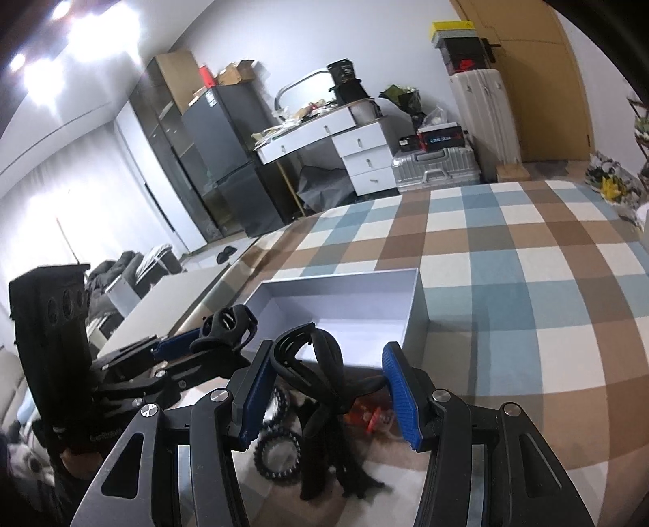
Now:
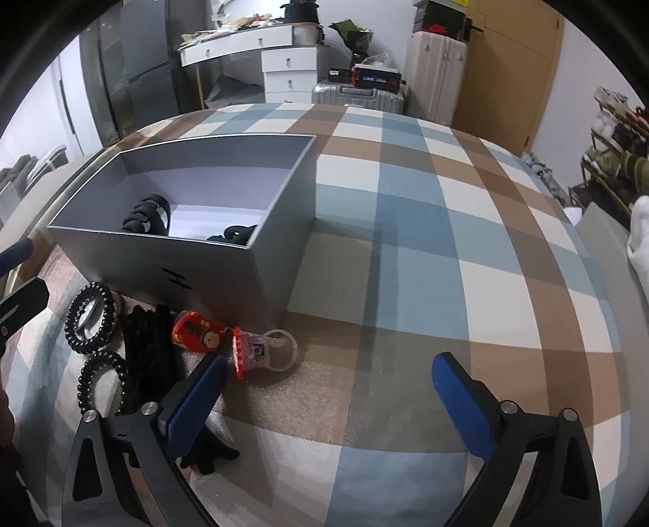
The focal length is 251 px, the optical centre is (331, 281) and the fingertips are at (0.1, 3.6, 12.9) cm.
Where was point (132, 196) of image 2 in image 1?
[280, 313]
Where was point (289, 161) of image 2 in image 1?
[408, 288]
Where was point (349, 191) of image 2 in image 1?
[450, 290]
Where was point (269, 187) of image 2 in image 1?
[395, 305]
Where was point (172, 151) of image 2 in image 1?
[312, 284]
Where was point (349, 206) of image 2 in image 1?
[452, 303]
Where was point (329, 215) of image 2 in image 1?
[438, 315]
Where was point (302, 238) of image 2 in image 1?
[423, 339]
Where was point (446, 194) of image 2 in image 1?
[525, 267]
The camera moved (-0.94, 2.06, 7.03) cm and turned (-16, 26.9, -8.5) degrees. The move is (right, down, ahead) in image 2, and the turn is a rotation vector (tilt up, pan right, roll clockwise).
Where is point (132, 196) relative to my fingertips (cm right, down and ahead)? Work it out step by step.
In image 1: (280, 313)
Lens distortion: too large to triangulate
Depth by eye ≈ 16.8 cm
Right of the camera ≈ -18.7 cm
Down from the camera ≈ -8.0 cm
From the fingertips = (right, down, depth) − fingertips = (-18.7, -8.0, 16.8) − (0.1, 3.6, 12.9) = (-18.8, -11.6, 3.9) cm
Between the fingers? no
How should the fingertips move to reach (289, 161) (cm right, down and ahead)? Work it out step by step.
In image 1: (408, 288)
Lens distortion: too large to triangulate
Depth by eye ≈ 14.3 cm
Right of the camera ≈ -2.7 cm
Down from the camera ≈ -7.5 cm
From the fingertips = (right, down, depth) − fingertips = (-2.7, -7.5, 14.3) − (0.1, 3.6, 12.9) = (-2.8, -11.1, 1.4) cm
Between the fingers? no
